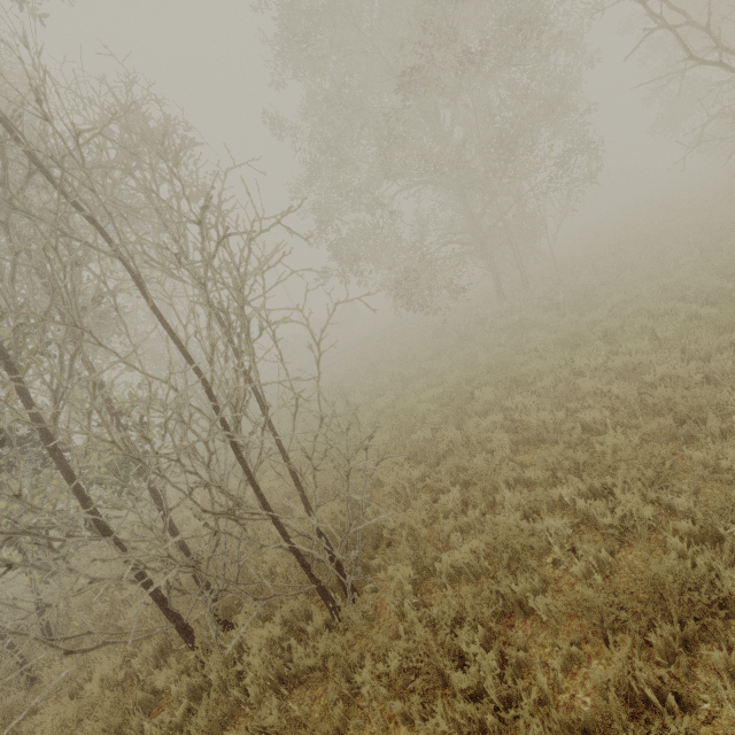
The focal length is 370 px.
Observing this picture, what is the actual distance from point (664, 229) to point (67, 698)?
73.5 feet

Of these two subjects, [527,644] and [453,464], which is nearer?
[527,644]

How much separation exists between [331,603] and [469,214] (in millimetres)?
16664

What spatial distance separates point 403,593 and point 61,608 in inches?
307

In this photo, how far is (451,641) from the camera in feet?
11.4

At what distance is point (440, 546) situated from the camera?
204 inches

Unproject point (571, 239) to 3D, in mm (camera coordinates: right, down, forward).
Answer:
(14803, -9299, 26688)

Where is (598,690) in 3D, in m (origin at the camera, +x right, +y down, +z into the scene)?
(1.76, 2.46, 2.80)

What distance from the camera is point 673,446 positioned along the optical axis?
4.98 meters

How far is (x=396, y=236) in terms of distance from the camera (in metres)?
17.7

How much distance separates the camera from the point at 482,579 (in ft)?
13.5

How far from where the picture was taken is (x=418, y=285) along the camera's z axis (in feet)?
48.4

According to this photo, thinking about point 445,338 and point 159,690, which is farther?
point 445,338

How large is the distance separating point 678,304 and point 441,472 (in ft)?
22.5

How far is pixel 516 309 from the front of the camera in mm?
13562

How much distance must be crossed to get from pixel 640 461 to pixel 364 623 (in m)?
3.76

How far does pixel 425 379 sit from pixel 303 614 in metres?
6.95

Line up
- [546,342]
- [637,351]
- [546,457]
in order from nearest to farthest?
[546,457] < [637,351] < [546,342]

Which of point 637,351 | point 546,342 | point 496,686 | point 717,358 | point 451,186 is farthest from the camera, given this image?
point 451,186

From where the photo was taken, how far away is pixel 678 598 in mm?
2916

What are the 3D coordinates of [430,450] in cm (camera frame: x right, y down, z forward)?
(116, 154, 679)

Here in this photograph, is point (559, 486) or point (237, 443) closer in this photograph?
point (237, 443)
